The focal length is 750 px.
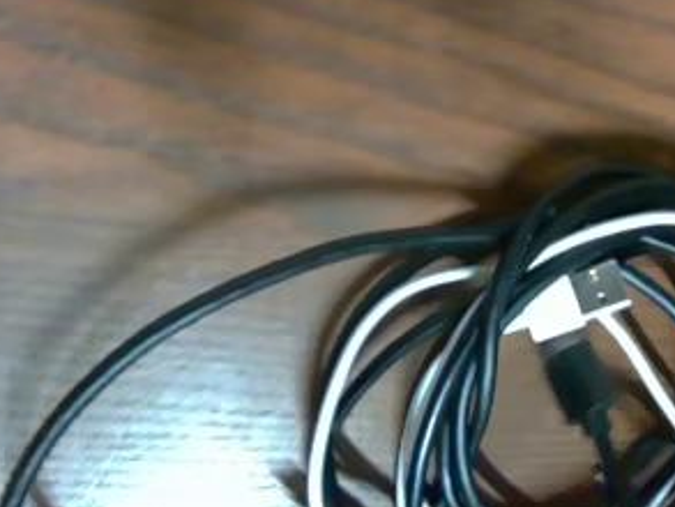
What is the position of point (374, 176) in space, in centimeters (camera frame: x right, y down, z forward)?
(1.0, -1.9, 18.5)

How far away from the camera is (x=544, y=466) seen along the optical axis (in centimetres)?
21.1

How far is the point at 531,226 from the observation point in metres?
0.177

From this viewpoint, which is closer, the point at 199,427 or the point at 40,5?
the point at 40,5

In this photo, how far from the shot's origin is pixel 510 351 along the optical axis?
0.660 feet

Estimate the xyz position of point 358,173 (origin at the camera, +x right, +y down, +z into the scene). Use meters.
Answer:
(0.006, -0.019, 0.184)

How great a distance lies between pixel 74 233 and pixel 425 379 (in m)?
0.088

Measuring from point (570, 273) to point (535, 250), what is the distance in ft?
0.049

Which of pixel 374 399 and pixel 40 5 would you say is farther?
pixel 374 399

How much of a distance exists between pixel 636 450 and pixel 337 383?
9.6 centimetres

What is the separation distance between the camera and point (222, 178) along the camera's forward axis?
0.586ft

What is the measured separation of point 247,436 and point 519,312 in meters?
0.076

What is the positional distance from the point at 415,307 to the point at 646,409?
81 millimetres

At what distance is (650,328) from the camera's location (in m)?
0.206

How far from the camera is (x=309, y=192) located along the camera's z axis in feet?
0.599

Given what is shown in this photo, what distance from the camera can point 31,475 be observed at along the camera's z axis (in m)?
0.179

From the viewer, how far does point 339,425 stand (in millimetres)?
191

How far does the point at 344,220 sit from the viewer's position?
0.185m

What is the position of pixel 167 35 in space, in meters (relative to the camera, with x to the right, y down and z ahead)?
(-0.035, -0.046, 0.170)

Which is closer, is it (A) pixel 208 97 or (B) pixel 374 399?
(A) pixel 208 97

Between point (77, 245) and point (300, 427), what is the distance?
69 mm
